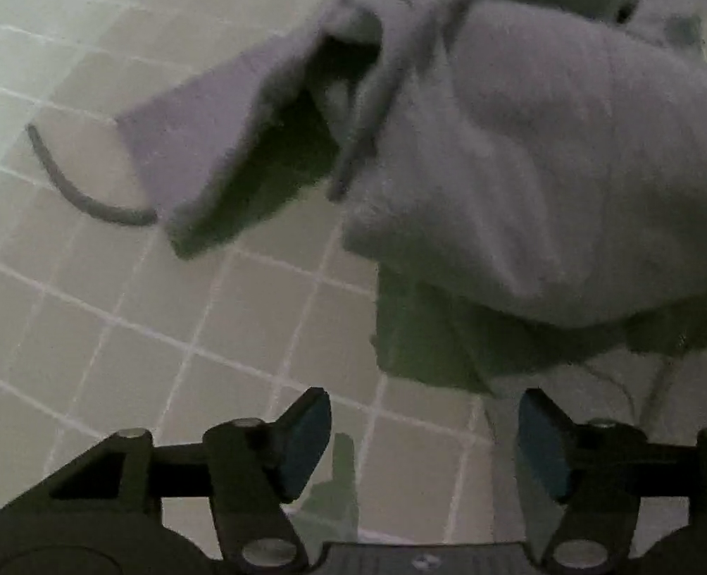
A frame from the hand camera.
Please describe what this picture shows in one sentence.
A crumpled grey fabric item, with a dark cord-like strip beside it, lies on a surface marked with a grid of pale lines, while the two dark fingers of a gripper are visible at the bottom.
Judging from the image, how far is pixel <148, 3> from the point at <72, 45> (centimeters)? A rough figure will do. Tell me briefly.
Around 6 cm, point to point.
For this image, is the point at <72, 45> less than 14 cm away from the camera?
no
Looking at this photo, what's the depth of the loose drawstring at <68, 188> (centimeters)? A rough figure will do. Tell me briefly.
Somewhere near 23 cm.
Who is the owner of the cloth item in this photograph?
The photograph does not indicate who owns the cloth item.
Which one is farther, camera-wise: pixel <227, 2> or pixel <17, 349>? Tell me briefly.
Pixel <227, 2> is deeper.
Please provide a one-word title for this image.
Fabric
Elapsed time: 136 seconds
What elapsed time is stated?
The stated elapsed time is 136 seconds.
